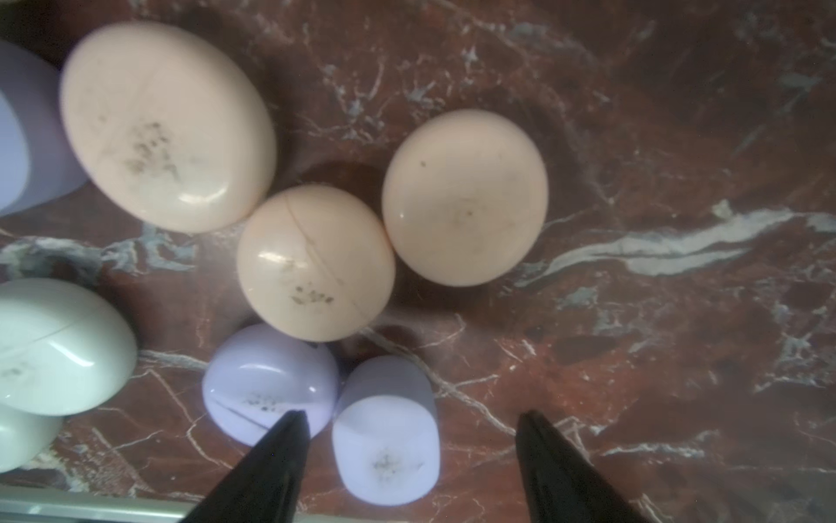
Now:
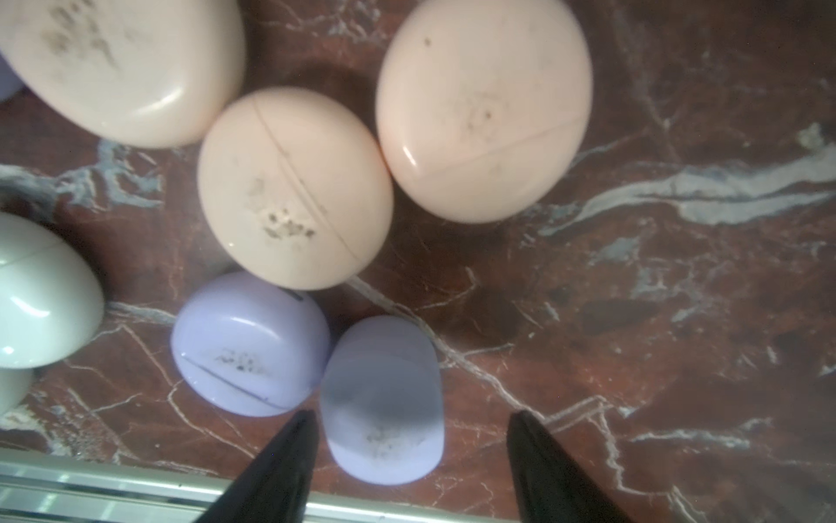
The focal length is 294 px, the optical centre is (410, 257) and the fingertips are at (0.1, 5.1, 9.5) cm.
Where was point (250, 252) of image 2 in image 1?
[278, 314]
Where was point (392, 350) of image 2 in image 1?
[395, 388]
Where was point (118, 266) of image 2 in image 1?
[150, 320]
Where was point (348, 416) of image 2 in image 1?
[357, 445]
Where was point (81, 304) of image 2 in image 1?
[119, 355]
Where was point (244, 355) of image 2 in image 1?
[268, 398]
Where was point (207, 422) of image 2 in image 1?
[222, 454]
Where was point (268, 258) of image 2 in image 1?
[293, 319]
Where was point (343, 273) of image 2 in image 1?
[353, 328]
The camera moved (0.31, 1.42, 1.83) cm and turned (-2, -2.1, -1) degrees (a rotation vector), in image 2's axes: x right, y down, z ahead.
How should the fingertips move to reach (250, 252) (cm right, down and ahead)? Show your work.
Same point in image 1: (278, 314)
Lens distortion: small, but non-square pixels can throw off triangulation
Estimated depth ≈ 7.8 cm
Right of the camera = (x - centre x) * depth / focal length = (250 - 410) * 7.8 / 294 = -4.2 cm
Down from the camera = (y - centre y) * depth / focal length = (252 - 257) * 7.8 / 294 = -0.1 cm
Offset = (right, down, depth) - fingertips = (-4.2, -0.1, 7.8) - (0.1, 5.1, 9.5) = (-4.3, -5.2, -1.7) cm
If I closed now, would that point be between the fingertips? no
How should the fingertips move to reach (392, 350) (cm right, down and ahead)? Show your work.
Same point in image 1: (395, 388)
Lens distortion: small, but non-square pixels can throw off triangulation
Estimated depth ≈ 9.0 cm
Right of the camera ≈ -0.6 cm
Down from the camera ≈ 2.6 cm
Offset = (right, down, depth) - fingertips = (-0.6, 2.6, 9.0) - (0.1, 5.1, 9.5) = (-0.7, -2.5, -0.5) cm
If I closed now, would that point be between the fingertips? no
